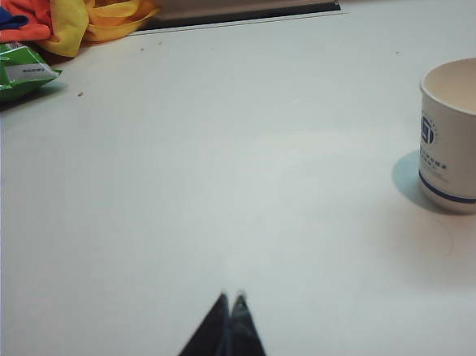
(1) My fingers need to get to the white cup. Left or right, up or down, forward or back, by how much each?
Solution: right: 0.119 m, up: 0.000 m, forward: 0.124 m
